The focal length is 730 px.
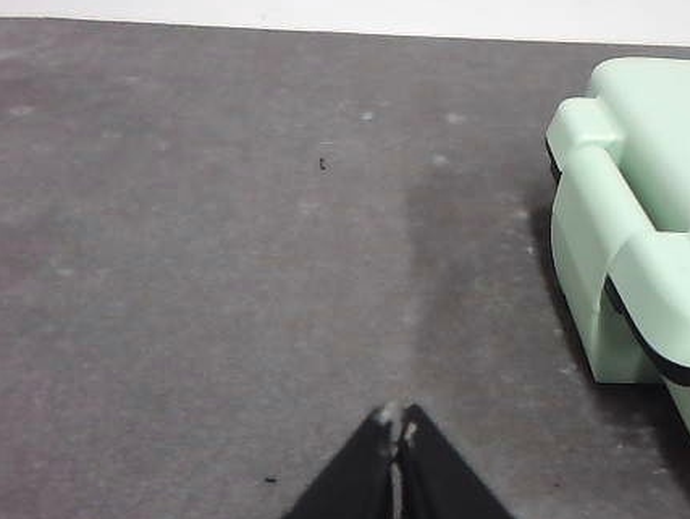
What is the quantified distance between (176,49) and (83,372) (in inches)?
16.03

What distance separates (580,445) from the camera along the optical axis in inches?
10.69

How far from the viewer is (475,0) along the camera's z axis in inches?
26.59

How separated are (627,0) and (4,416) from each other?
62.4 centimetres

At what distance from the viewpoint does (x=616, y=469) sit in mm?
262

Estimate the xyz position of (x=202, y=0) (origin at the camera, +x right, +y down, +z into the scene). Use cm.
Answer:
(-12.9, -23.7, 68.3)

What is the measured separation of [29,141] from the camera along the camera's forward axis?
481mm

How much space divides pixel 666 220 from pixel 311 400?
0.152 meters

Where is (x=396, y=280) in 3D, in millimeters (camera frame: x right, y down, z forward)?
(25, 10, 360)

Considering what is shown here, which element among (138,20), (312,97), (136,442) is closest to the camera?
(136,442)

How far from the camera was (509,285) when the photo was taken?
35.7 cm

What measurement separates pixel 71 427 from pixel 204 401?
0.156 ft

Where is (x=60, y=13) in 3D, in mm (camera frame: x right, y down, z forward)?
(-259, -225, 694)

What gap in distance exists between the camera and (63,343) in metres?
0.319

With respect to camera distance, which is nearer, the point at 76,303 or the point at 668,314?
the point at 668,314

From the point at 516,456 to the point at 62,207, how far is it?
0.279 metres

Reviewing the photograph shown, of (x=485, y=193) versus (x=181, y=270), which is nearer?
(x=181, y=270)

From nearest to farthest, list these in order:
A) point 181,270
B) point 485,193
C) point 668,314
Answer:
point 668,314 < point 181,270 < point 485,193

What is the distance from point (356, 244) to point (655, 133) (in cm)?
15.7

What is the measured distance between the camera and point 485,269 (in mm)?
369

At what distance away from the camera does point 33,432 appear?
27.8 centimetres

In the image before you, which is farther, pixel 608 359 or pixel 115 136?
pixel 115 136

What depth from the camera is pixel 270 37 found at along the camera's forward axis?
0.679 meters
